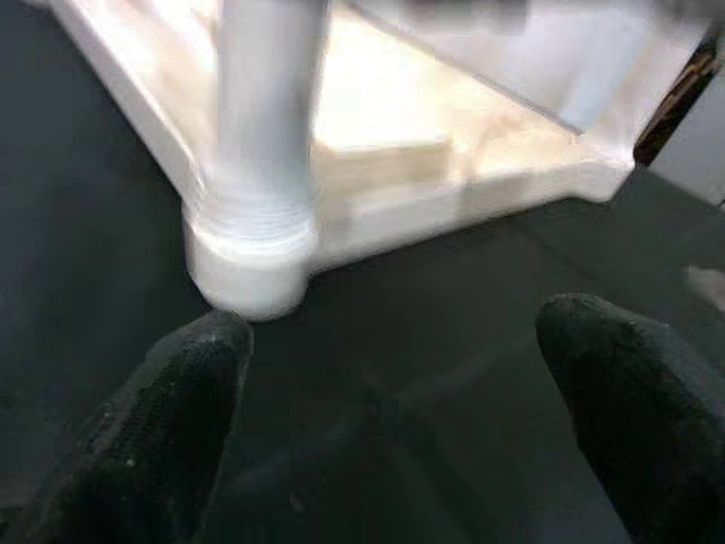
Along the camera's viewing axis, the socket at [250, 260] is 18.1 centimetres out.
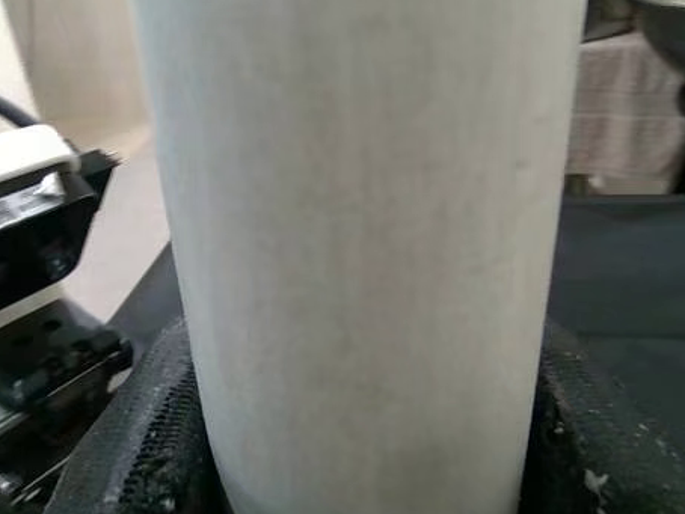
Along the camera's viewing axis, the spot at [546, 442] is 6.5 centimetres out.
